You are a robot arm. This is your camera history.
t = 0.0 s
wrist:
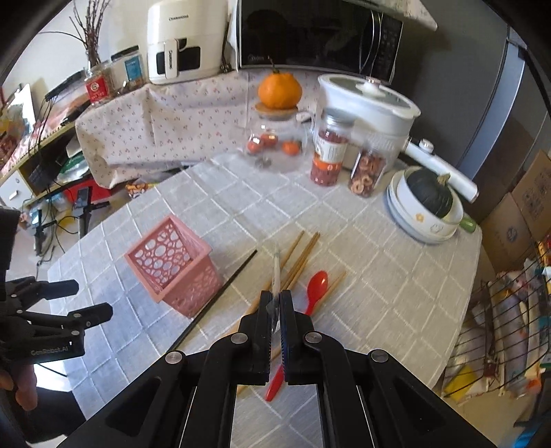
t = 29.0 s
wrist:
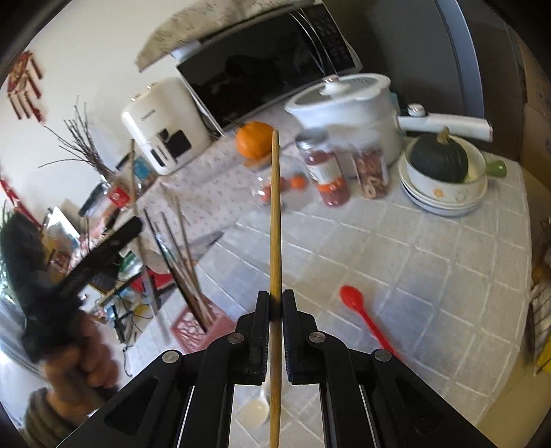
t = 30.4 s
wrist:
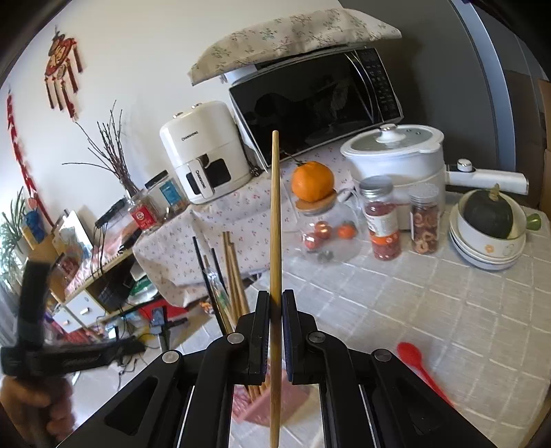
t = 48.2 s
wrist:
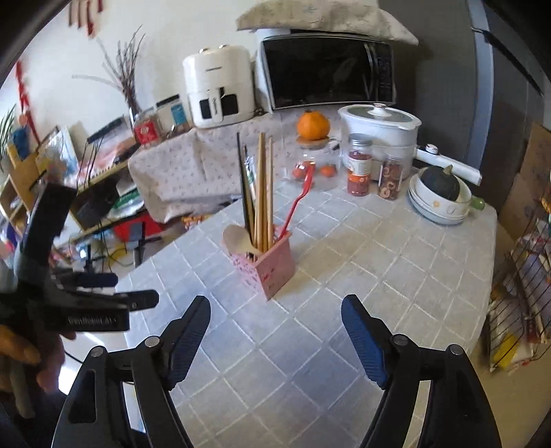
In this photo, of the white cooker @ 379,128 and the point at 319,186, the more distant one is the point at 319,186.
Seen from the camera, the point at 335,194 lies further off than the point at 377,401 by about 0.310 metres.
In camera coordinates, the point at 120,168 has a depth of 0.631 metres.
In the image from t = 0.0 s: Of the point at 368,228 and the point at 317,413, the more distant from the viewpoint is the point at 368,228.
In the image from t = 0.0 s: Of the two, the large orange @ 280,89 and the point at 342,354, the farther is the large orange @ 280,89.
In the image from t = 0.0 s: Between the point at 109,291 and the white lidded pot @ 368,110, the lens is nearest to the point at 109,291.
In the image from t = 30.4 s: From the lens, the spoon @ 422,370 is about 0.184 metres away.
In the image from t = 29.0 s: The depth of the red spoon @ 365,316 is 0.249 metres.
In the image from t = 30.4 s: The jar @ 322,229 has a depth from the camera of 0.408 metres.
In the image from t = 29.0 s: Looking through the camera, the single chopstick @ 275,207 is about 0.146 metres away.
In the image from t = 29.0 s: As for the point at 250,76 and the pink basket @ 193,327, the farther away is the point at 250,76.
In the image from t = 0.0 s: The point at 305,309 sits 0.274 metres from the camera.
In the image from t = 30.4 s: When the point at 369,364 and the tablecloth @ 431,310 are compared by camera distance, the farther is the tablecloth @ 431,310.
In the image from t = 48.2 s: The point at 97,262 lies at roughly 0.850 metres from the camera.
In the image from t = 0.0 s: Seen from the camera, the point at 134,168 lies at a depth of 0.573 metres.
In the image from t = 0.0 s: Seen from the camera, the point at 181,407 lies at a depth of 0.045 metres.
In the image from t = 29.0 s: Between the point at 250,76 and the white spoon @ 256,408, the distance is 0.698 metres.
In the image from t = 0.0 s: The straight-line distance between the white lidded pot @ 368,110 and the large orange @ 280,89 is 0.160 metres.
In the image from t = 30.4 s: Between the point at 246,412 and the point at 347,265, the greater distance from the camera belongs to the point at 347,265.
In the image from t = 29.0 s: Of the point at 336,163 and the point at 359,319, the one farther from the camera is the point at 336,163.
